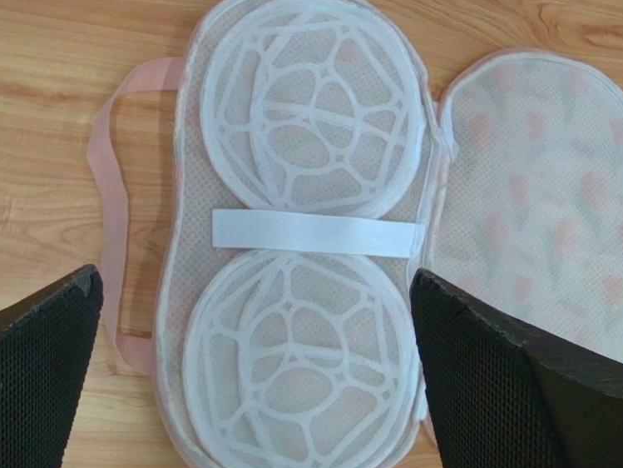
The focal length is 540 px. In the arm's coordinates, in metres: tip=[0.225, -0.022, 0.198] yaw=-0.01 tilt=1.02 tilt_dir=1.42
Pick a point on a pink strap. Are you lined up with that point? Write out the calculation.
Pink strap: at (155, 77)
Going straight down, the gripper lands at: (191, 278)
Offset right in the image ≈ -0.025 m
Offset up in the image ≈ 0.128 m
Image right, in the arm's axes = (cos(yaw), sin(yaw)) = (cos(-0.01), sin(-0.01)) = (1.000, -0.010)
Image up, in the arm's axes = (-sin(yaw), cos(yaw)) = (0.010, 1.000)
Move = offset right * image right + offset up * image up = -0.025 * (1.000, -0.010) + 0.128 * (0.010, 1.000) = (-0.024, 0.128) m
New position = tip + move = (0.225, -0.022) + (-0.024, 0.128) = (0.201, 0.106) m
Distance to move = sqrt((-0.024)^2 + 0.128^2) = 0.130 m
Lined up (within 0.02 m)? 0.130 >= 0.02, so no
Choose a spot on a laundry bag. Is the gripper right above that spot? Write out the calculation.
Laundry bag: at (354, 182)
Going straight down, the gripper lands at: (191, 278)
Offset right in the image ≈ 0.104 m
Offset up in the image ≈ 0.063 m
Image right, in the arm's axes = (cos(yaw), sin(yaw)) = (cos(-0.01), sin(-0.01)) = (1.000, -0.010)
Image up, in the arm's axes = (-sin(yaw), cos(yaw)) = (0.010, 1.000)
Move = offset right * image right + offset up * image up = 0.104 * (1.000, -0.010) + 0.063 * (0.010, 1.000) = (0.105, 0.062) m
New position = tip + move = (0.225, -0.022) + (0.105, 0.062) = (0.330, 0.040) m
Distance to move = sqrt(0.105^2 + 0.062^2) = 0.122 m
Lined up (within 0.02 m)? 0.122 >= 0.02, so no
